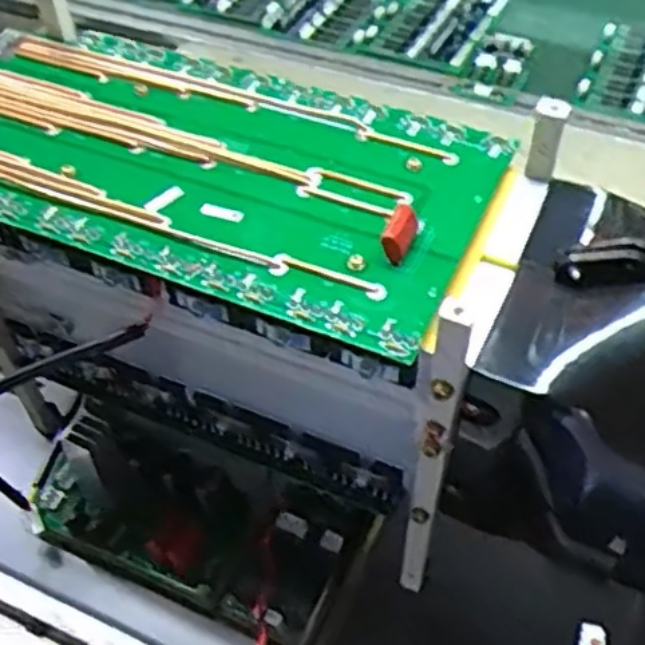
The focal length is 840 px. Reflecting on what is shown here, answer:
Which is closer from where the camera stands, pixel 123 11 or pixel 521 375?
pixel 521 375

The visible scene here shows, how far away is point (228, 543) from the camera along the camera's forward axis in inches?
19.62

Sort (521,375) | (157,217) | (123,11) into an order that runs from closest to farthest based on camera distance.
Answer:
1. (521,375)
2. (157,217)
3. (123,11)

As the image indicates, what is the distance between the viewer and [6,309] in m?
0.469

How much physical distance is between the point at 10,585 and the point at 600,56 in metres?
0.759

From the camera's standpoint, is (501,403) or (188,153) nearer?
(501,403)

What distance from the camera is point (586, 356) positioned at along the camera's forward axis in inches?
13.63

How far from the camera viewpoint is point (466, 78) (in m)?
0.869

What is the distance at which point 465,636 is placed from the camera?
1.579 feet

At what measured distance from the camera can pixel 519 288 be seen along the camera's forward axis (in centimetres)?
35.5

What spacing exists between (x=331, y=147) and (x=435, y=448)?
154 mm

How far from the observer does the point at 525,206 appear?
40.6 centimetres

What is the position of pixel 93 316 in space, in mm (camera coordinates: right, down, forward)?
(-121, -3, 439)

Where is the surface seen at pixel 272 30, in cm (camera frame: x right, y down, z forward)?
(-5.4, -31.3, 92.1)

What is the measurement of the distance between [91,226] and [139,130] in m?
0.061

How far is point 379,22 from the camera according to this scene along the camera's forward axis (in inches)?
37.32

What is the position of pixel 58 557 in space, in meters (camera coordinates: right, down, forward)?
(-0.164, 0.146, 0.510)

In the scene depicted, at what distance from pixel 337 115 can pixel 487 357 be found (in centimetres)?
15.3

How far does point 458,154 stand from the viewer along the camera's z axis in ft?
1.324

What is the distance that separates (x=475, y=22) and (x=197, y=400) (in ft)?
2.179

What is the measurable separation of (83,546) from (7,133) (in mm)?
248

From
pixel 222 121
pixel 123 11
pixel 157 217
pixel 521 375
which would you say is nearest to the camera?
pixel 521 375

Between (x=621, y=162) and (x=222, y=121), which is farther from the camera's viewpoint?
(x=621, y=162)
